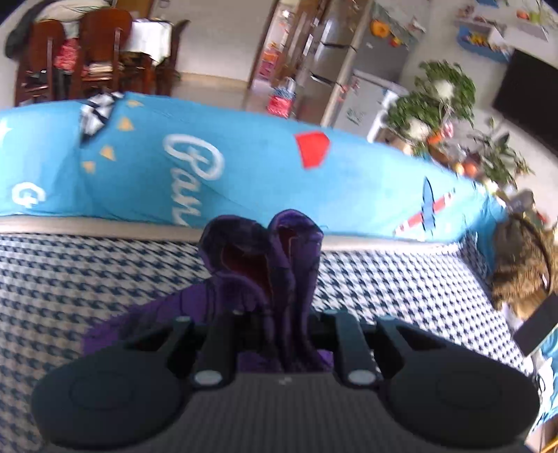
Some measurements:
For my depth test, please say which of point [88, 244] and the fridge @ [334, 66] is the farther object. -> The fridge @ [334, 66].
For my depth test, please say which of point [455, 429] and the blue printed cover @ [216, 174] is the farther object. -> The blue printed cover @ [216, 174].
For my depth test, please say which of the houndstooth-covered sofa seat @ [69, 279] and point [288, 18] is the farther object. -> Point [288, 18].
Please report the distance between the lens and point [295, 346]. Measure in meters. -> 0.11 meters.
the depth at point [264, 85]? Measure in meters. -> 3.70 meters.
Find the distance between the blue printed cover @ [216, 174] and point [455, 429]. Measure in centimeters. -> 37 centimeters.
